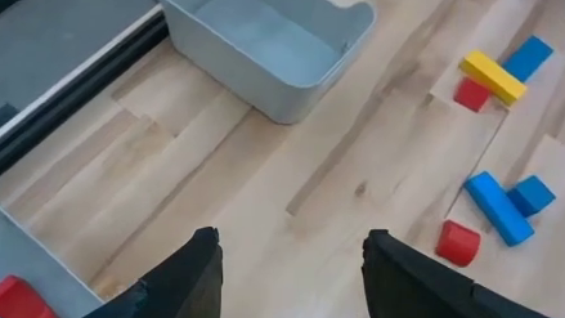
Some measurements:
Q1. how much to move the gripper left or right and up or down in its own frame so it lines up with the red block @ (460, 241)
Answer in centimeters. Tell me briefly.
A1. Move 18.0 cm to the right and 13.6 cm down.

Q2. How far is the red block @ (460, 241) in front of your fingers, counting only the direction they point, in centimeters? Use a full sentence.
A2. Counting only the direction the gripper points, the red block @ (460, 241) is ahead of the jaw tips by 24.8 cm.

